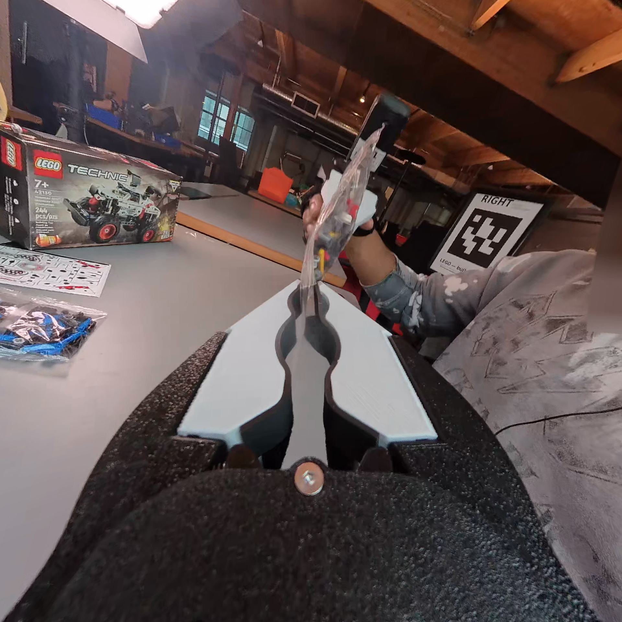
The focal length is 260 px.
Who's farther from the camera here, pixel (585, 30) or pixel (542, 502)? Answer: pixel (585, 30)
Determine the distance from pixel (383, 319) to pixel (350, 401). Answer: 105 centimetres
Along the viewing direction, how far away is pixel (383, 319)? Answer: 108 centimetres
